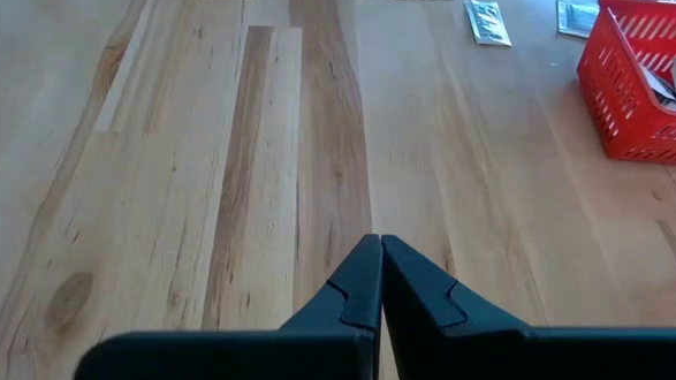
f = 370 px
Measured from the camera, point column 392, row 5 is 33.2cm away.
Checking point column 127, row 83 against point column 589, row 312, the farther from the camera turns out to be point column 127, row 83.
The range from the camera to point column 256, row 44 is 29.4cm.
